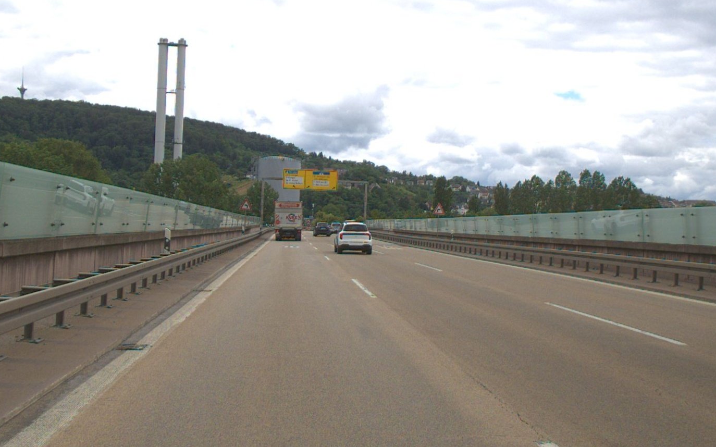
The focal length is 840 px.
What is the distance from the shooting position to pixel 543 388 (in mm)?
8187

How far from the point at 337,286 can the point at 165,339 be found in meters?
10.6

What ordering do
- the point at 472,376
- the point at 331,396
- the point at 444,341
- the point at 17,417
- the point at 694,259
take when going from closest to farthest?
the point at 17,417
the point at 331,396
the point at 472,376
the point at 444,341
the point at 694,259

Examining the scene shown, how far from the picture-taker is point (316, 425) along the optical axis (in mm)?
6455

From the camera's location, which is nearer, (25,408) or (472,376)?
(25,408)

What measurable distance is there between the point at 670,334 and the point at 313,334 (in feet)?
17.6

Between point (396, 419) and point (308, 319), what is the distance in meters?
7.20

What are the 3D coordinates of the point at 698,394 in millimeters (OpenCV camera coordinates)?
(3202, 1541, 8132)

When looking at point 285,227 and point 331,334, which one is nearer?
point 331,334

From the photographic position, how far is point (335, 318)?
1419 centimetres

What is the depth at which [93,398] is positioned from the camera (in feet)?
23.8

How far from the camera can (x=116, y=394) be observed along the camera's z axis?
7431mm

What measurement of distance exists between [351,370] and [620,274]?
19.7 meters

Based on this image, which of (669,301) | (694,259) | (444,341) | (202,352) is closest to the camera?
(202,352)

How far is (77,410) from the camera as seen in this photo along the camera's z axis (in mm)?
6808

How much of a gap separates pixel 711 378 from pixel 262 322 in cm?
670

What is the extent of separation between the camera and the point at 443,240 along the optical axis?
54.3 meters

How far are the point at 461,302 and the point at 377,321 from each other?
14.1 ft

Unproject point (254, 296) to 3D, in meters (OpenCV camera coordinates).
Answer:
(-2.24, 1.51, 18.12)

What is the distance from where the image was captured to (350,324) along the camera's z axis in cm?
1319

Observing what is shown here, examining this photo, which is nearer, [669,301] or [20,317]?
[20,317]

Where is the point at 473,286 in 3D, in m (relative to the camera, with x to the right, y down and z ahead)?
(3.07, 1.59, 22.66)

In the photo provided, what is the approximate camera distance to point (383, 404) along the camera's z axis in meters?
7.32
